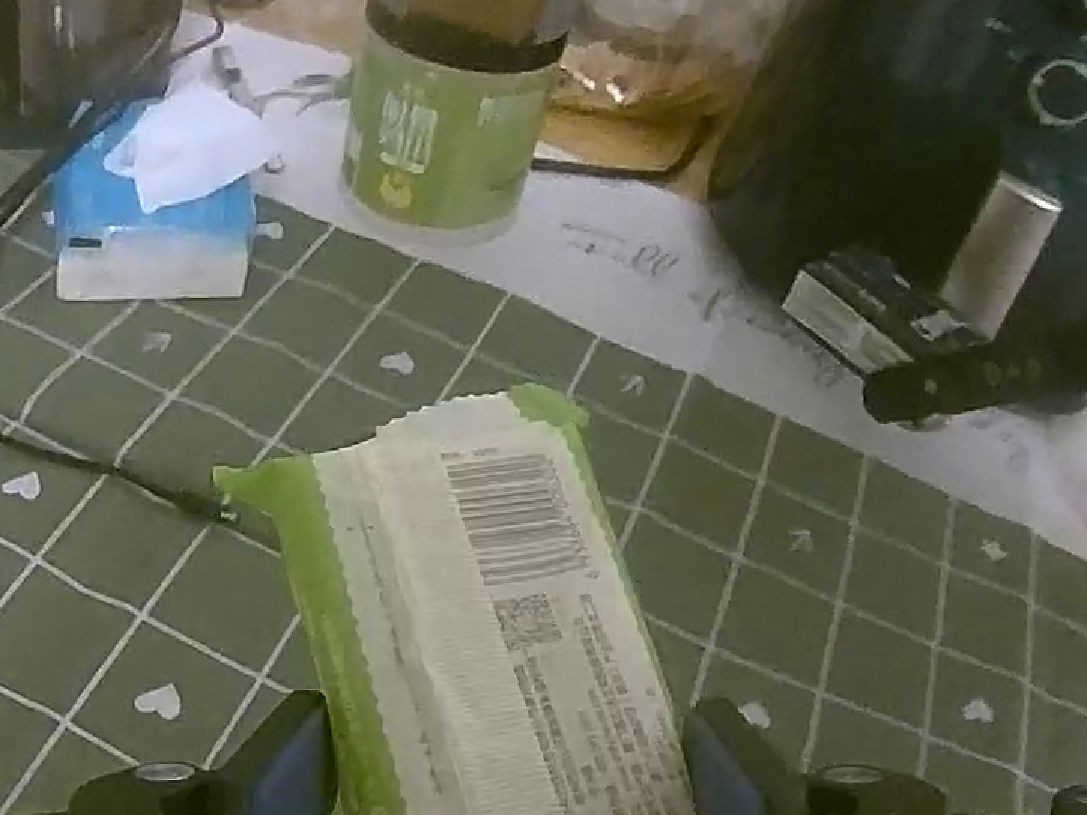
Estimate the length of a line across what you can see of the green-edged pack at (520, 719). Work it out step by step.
True size ≈ 4.3 cm
Opposite edges: (340, 767), (664, 681)
Apparent size = √((664 - 340)² + (767 - 681)²) = 335 px
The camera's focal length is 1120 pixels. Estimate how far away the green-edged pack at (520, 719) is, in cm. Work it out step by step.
Distance = focal length · true size / apparent size = 1120 · 4.3 / 335 = 14.4 cm
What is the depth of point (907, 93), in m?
0.467
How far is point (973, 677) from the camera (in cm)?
44.3
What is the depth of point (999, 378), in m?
0.299
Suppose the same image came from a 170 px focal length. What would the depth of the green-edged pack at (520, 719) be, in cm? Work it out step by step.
Distance = focal length · true size / apparent size = 170 · 4.3 / 335 = 2.2 cm
